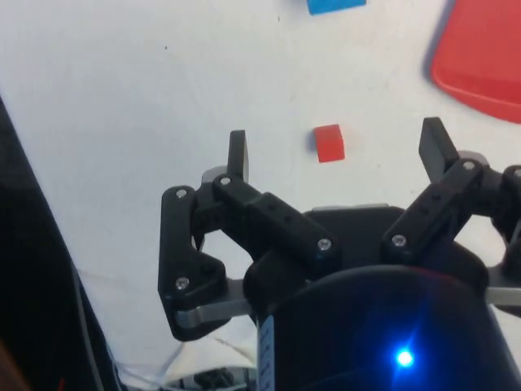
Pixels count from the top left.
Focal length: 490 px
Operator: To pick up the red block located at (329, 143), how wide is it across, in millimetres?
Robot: 29 mm
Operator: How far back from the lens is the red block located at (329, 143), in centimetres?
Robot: 54.7 cm
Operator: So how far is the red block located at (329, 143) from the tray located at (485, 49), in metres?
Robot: 0.179 m
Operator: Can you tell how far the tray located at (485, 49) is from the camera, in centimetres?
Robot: 49.6 cm
